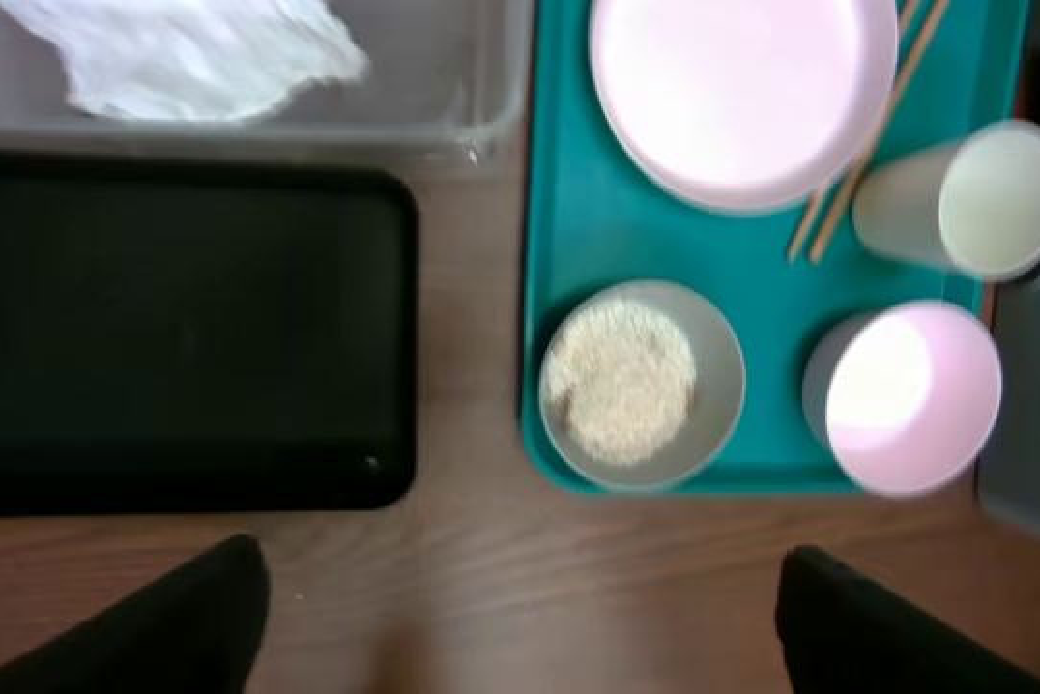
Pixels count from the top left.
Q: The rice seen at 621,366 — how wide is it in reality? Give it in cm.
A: 9.7 centimeters
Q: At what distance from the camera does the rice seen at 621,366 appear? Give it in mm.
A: 388 millimeters
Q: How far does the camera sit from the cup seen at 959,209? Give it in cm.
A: 32.6 centimeters
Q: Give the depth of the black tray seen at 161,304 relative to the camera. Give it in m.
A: 0.355 meters
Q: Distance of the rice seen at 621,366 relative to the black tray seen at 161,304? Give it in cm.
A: 27.1 centimeters
